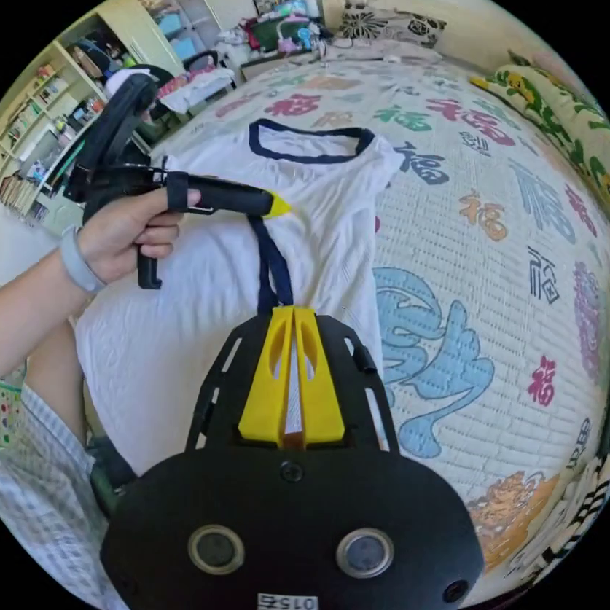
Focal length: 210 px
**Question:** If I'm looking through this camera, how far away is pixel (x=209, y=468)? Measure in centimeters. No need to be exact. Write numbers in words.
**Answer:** Four centimetres

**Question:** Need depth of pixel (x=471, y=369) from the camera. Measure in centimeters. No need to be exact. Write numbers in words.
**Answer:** Thirteen centimetres

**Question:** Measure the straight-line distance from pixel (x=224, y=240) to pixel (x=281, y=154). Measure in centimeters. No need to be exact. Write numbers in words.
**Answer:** Sixteen centimetres

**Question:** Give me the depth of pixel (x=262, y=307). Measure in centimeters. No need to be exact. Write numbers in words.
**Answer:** Eighteen centimetres

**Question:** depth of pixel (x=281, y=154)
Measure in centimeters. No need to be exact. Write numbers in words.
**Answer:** Twenty-five centimetres

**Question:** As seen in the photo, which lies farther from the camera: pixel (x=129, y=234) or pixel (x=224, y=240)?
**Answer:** Pixel (x=224, y=240)

